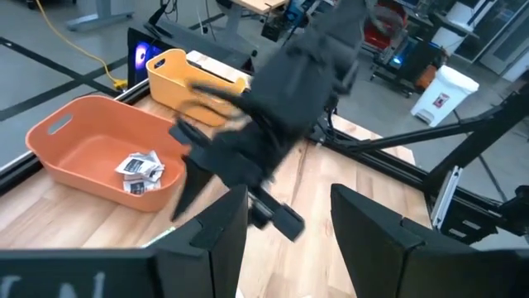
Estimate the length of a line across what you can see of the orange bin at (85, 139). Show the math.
Physical size ≈ 15.2 cm
Opposite edges: (92, 193), (123, 105)
Apparent size = √((123 − 92)² + (193 − 105)²) = 93 px
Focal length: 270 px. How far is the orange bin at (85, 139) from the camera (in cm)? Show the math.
Distance = focal length × physical size / apparent size = 270 × 15.2 / 93 = 44.1 cm
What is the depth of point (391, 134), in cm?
272.3
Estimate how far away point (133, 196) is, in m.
0.371
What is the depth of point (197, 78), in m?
0.673
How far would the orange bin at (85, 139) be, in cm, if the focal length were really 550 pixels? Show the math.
Distance = focal length × physical size / apparent size = 550 × 15.2 / 93 = 89.9 cm
